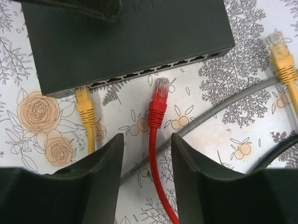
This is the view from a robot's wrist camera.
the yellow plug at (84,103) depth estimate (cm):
15.1
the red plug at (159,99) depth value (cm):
15.6
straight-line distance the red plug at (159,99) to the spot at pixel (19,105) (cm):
13.3
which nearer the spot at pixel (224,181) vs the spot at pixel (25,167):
spot at pixel (224,181)
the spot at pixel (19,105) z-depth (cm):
17.1
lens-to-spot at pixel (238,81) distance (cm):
16.6
